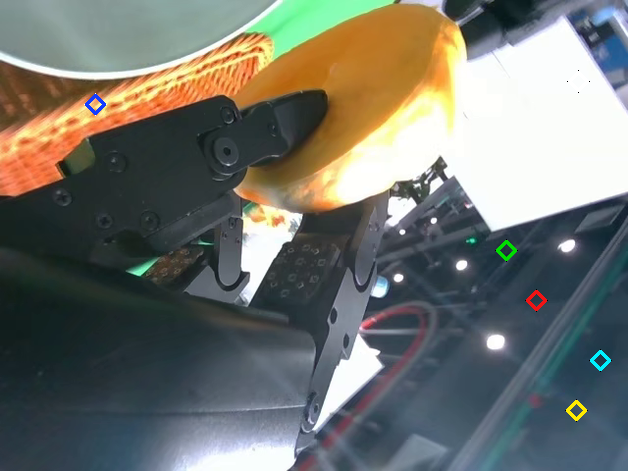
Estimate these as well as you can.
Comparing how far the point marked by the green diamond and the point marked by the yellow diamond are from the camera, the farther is the point marked by the green diamond.
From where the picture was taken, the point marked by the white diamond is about 6 ft away.
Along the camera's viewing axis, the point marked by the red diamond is 14 ft out.
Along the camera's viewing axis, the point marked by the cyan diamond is 10 ft out.
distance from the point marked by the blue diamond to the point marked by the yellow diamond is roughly 12 ft
